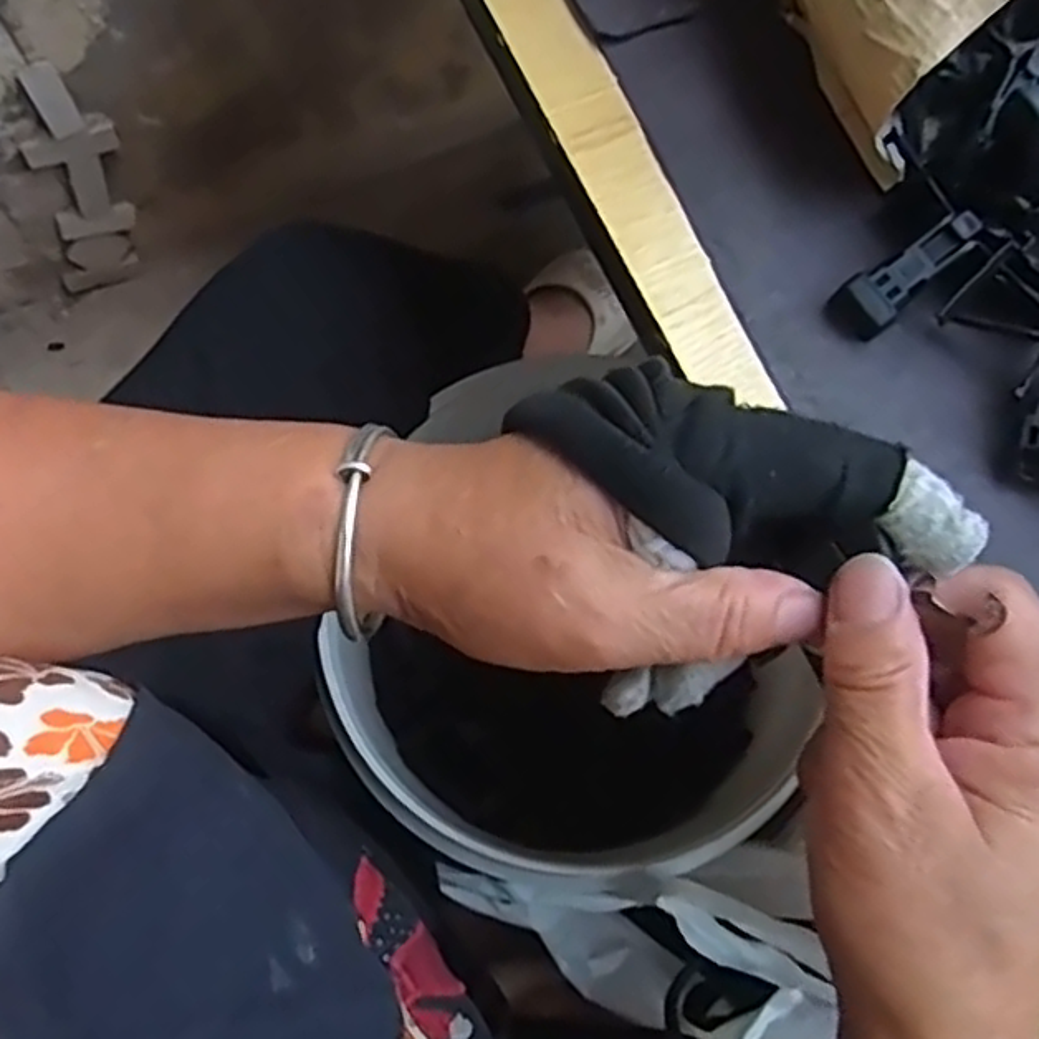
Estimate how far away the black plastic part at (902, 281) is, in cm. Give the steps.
Endpoints: (842, 327), (970, 212)
Actual span: about 5.8 cm
Span in pixels = sqrt((970 - 842)^2 + (327 - 212)^2) = 172 px
Focal length: about 940 px
Depth = focal length * actual span / span in pixels = 940 * 5.8 / 172 = 31.7 cm
